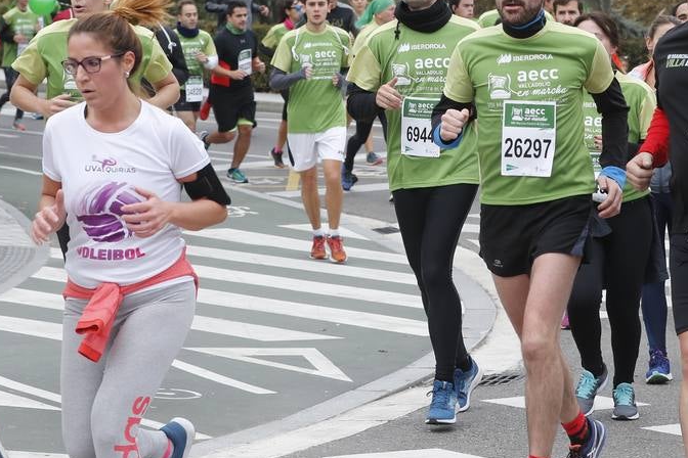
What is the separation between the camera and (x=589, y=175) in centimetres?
701

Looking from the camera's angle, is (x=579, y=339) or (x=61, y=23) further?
(x=61, y=23)

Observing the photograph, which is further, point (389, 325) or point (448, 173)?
point (389, 325)

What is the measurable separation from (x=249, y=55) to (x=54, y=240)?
5107 mm

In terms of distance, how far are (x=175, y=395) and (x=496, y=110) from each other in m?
2.85

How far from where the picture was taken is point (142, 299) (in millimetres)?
5697

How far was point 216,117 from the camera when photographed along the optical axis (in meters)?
19.9

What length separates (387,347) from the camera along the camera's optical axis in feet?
35.6

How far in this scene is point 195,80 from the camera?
19.3 metres

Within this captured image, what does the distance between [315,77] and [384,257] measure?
1468mm

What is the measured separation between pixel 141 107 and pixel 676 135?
1.78m

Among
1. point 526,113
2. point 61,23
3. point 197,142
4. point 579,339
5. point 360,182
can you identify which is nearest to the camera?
point 197,142

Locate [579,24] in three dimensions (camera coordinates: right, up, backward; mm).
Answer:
(1143, 994, -9261)

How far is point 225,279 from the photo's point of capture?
1340 centimetres

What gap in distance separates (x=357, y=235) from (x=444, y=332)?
7.48 meters

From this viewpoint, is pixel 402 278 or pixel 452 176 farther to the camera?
pixel 402 278

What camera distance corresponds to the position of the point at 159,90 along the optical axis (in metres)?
9.25

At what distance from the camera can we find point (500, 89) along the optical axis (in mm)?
7086

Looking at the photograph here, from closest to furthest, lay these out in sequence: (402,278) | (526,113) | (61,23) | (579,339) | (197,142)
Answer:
1. (197,142)
2. (526,113)
3. (579,339)
4. (61,23)
5. (402,278)

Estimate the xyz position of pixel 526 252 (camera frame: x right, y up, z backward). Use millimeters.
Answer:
(658, -84, -6929)

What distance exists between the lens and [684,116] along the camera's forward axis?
6.31m

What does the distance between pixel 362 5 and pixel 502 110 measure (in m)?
17.2

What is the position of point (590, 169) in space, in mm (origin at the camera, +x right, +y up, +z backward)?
(909, 220, -7075)
